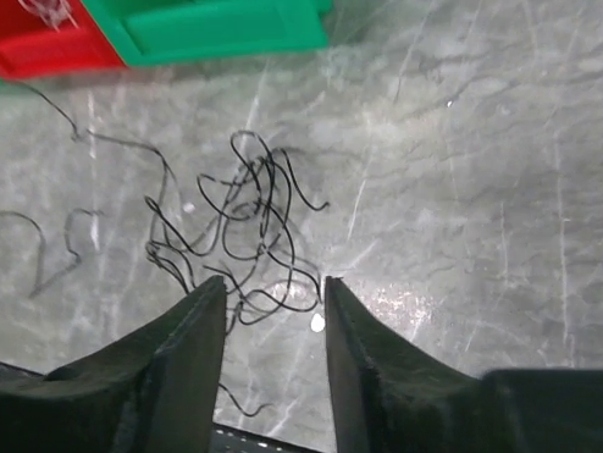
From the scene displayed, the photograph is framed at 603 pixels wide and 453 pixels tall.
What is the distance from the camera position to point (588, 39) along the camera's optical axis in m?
0.19

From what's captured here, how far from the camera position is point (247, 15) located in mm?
215

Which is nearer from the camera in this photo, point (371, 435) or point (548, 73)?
point (371, 435)

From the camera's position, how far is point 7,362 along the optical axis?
15.64 inches

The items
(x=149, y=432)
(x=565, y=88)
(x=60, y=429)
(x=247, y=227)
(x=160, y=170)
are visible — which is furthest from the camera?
(x=160, y=170)

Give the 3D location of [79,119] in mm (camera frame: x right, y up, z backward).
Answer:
(-156, 76, -334)

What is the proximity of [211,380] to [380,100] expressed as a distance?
163 mm

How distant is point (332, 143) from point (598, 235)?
12.6 cm

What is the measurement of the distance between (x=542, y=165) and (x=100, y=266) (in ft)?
0.93

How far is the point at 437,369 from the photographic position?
0.261 ft

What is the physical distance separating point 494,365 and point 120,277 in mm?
240

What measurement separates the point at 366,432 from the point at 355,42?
212 millimetres

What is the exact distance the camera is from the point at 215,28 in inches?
8.95

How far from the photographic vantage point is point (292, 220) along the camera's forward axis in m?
0.26

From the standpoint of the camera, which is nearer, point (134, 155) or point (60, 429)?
point (60, 429)

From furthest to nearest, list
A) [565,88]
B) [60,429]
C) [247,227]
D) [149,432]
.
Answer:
[247,227] → [565,88] → [149,432] → [60,429]

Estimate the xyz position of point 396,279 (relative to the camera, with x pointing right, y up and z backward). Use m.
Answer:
(0.046, -0.026, -0.237)

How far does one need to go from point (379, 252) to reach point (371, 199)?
2.6 centimetres

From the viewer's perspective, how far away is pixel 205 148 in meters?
0.28

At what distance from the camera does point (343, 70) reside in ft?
0.79

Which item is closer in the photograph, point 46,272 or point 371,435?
point 371,435

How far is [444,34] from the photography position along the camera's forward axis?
21.9 cm

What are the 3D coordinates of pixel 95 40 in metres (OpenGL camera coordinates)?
(-0.113, 0.102, -0.259)
